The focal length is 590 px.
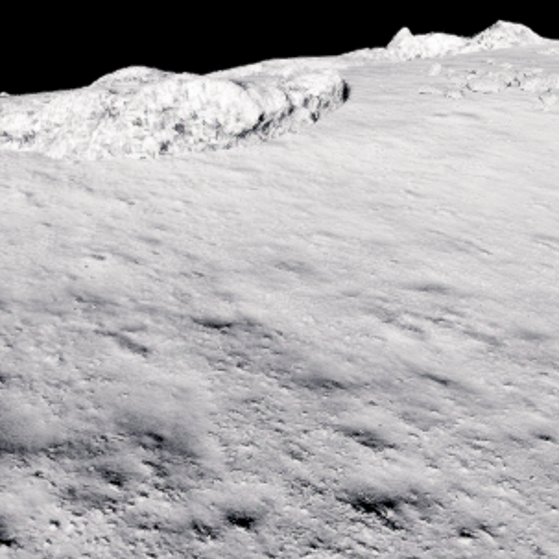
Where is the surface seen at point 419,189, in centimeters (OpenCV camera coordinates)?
(406, -274, 1724)

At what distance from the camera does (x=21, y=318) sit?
9.44 meters

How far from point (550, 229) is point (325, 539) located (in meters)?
11.6

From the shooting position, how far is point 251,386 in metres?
8.24

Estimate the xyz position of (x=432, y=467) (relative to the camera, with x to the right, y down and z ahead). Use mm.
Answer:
(1674, 1987, 7157)

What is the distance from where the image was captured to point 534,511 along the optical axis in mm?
6723

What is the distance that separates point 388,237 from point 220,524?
9.34 m

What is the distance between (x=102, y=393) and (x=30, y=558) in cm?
254

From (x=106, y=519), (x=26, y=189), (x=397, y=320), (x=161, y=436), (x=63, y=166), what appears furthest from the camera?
(x=63, y=166)

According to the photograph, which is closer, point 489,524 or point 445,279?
point 489,524

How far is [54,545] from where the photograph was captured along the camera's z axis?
5.50 metres

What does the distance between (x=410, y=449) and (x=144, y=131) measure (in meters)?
15.0

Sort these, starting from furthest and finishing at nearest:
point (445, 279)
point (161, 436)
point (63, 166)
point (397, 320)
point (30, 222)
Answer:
point (63, 166) → point (30, 222) → point (445, 279) → point (397, 320) → point (161, 436)

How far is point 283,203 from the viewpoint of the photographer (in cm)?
1608

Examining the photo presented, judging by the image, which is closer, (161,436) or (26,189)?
(161,436)

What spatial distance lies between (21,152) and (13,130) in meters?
1.16

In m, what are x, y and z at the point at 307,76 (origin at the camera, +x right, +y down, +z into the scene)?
(1.14, -8.45, 23.36)

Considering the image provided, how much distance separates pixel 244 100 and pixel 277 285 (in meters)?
10.2

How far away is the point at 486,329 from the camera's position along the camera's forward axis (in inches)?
413

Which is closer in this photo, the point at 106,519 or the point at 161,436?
the point at 106,519

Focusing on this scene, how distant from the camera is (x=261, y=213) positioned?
15.3m

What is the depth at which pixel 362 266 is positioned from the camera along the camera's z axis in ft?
41.1

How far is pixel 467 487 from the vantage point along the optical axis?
273 inches
